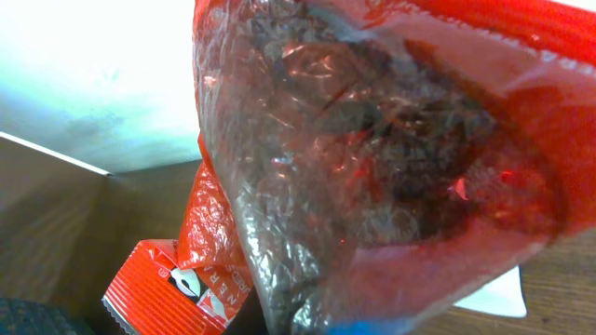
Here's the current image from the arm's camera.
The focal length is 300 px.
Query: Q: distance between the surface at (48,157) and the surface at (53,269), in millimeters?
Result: 216
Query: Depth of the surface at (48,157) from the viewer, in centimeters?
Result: 59.3
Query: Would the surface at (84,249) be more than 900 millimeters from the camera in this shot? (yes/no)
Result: No.
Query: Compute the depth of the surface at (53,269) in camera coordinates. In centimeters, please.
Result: 54.4
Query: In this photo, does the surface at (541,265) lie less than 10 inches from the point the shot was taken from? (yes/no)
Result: Yes.
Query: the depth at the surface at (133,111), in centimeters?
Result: 38.2
